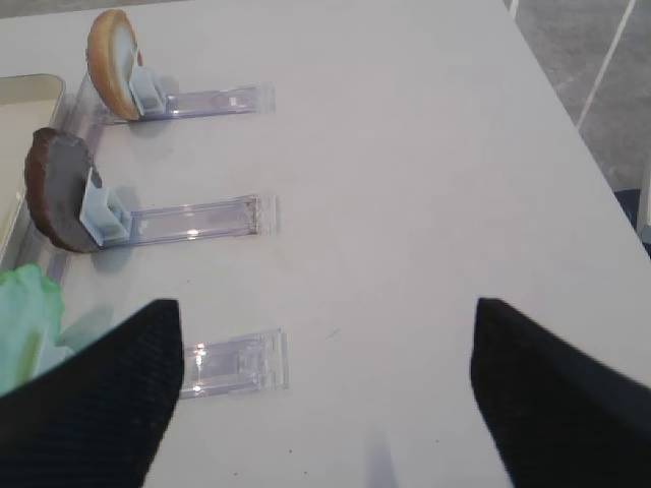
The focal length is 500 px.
[INFO] farther of the spot at pixel (149,247) and the spot at pixel (40,86): the spot at pixel (40,86)
[INFO] the spot at pixel (149,247) distance from the spot at pixel (244,337): 11 centimetres
[INFO] sensor-to-spot at pixel (171,212) distance: 41 centimetres
[INFO] camera range to the spot at pixel (459,347): 33 centimetres
